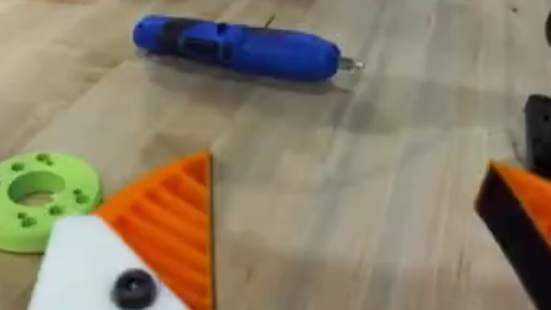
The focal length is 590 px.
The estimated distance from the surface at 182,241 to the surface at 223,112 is 37.7cm.
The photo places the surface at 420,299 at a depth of 38.0cm.
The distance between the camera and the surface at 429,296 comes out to 38.4cm.
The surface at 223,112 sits 52.6cm from the camera.
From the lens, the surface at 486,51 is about 68.9cm away.
